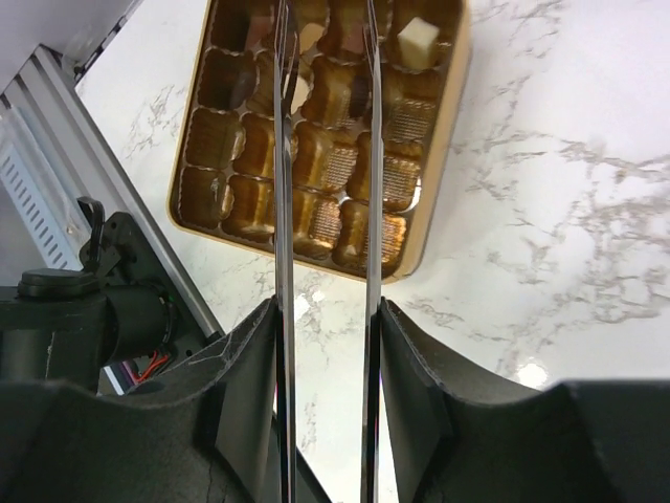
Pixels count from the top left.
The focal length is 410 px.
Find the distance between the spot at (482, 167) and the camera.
about 277 mm
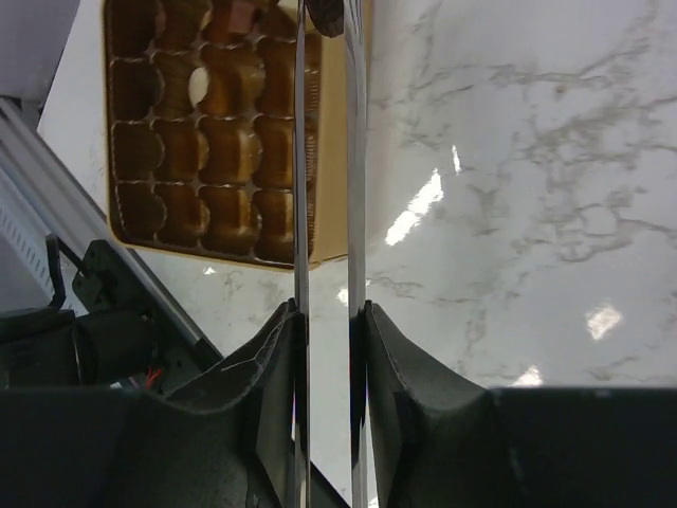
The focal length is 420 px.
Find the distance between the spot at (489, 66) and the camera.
about 230 mm
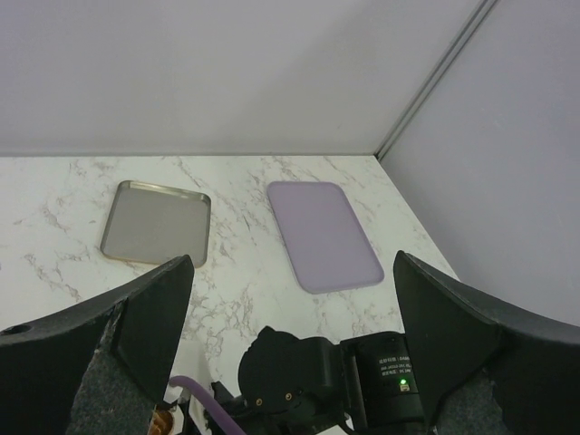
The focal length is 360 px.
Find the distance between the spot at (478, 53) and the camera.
about 877 mm
